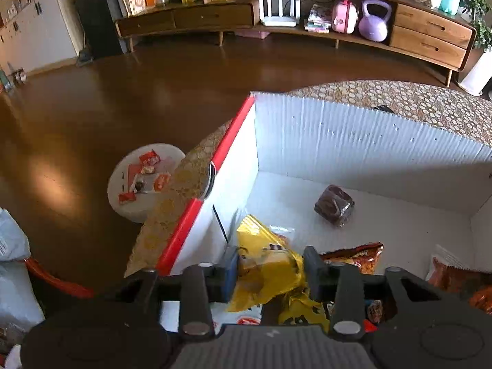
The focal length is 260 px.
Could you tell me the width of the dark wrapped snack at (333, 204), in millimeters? 35 mm
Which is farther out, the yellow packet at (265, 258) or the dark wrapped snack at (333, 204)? the dark wrapped snack
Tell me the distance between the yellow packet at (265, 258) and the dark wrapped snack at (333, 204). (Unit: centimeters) 12.1 cm
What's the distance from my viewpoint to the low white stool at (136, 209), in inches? 24.9 in
